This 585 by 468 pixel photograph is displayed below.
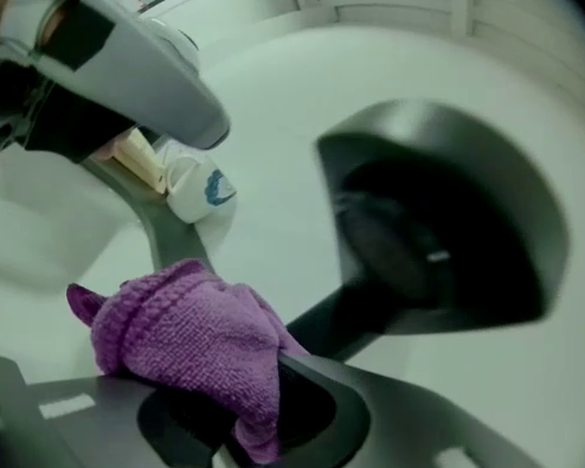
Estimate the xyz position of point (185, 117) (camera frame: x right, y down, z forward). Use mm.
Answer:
(-36, -43, 52)

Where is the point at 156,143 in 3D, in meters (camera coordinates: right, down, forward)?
(-0.496, -0.364, 0.536)

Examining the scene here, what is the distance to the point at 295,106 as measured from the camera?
39.4 cm

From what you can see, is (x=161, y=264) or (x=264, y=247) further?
(x=264, y=247)

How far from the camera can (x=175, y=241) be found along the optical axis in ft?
0.576

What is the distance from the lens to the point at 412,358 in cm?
13.4

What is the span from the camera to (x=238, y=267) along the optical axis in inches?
8.60

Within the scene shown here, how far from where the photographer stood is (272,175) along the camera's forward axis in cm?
28.5

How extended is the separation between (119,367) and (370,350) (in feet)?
0.621

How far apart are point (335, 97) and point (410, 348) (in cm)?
48.2

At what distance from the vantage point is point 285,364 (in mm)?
72

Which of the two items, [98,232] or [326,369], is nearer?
[326,369]

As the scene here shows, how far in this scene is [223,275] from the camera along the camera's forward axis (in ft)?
0.711

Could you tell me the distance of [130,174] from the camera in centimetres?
17.1

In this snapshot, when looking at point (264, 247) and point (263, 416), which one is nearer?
point (263, 416)

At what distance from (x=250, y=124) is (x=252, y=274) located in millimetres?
370
